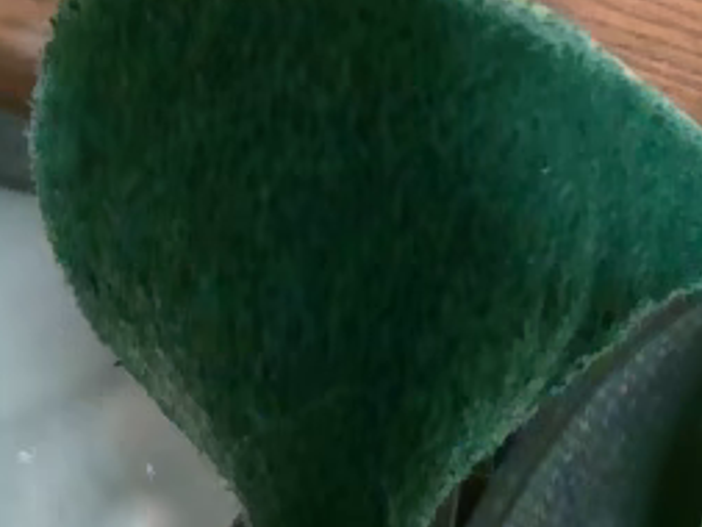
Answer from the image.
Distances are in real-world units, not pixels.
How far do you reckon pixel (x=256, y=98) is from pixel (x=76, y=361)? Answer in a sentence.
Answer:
The vector from pixel (x=256, y=98) to pixel (x=76, y=361) has a length of 15 cm.
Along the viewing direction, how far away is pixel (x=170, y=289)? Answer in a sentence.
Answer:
Pixel (x=170, y=289) lies at roughly 8 cm from the camera.
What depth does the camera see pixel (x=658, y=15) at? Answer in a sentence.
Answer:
The depth of pixel (x=658, y=15) is 26 cm.
